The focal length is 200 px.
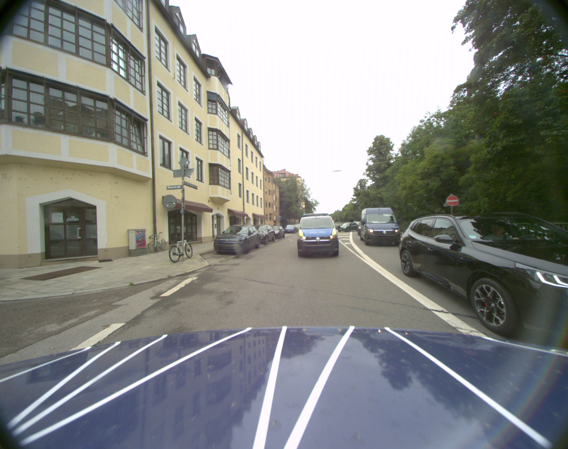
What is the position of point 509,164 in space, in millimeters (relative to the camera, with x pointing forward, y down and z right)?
(9631, -2992, 10833)

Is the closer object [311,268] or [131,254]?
[311,268]

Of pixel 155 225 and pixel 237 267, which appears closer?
pixel 237 267

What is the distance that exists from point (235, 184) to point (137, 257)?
15984mm

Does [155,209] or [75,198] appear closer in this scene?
[75,198]

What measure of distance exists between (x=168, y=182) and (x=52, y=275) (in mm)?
7258

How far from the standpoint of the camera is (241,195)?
87.3ft

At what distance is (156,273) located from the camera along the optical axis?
732 centimetres

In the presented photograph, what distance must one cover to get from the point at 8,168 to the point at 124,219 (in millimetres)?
3711

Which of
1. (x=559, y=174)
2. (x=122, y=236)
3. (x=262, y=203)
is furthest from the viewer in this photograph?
(x=262, y=203)

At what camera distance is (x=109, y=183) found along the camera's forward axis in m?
8.78

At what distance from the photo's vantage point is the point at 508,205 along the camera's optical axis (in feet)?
46.3

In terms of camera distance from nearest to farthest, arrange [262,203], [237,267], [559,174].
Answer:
1. [237,267]
2. [559,174]
3. [262,203]

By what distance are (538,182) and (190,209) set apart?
22.4 m

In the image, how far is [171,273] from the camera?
24.0 feet

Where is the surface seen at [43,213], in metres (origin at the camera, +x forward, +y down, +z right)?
(7.89, -0.53, -9.54)

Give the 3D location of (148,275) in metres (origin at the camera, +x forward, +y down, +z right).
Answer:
(7.06, 1.73, -4.82)

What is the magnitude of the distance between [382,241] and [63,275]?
1445cm

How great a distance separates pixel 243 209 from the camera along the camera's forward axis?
26.8 meters

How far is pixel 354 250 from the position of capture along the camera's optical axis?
11.8 meters

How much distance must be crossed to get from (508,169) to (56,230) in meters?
20.3

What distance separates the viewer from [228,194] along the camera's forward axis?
787 inches

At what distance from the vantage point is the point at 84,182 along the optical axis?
327 inches
